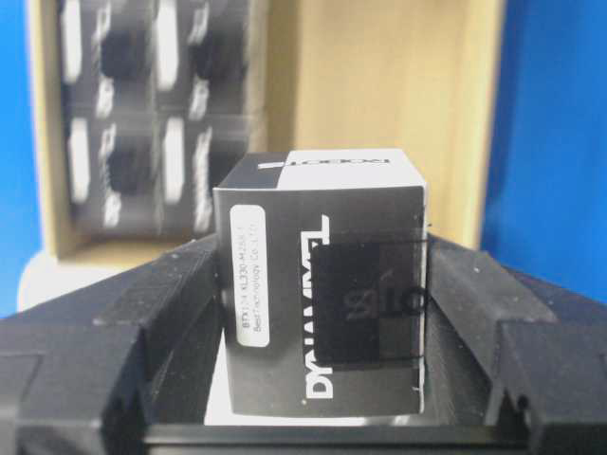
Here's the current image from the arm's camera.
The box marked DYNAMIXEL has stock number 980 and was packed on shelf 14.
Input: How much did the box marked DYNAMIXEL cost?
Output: I can't tell the price of the box from the photo.
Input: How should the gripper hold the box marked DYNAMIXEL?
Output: Gently by its sides, without crushing it.
Input: How far back from the lens is the point at (206, 77)?
Output: Around 0.312m.
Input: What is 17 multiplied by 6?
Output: It is 102.
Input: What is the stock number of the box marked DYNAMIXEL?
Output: Stock number 980.
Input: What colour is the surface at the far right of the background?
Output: The surface at the far right is blue.
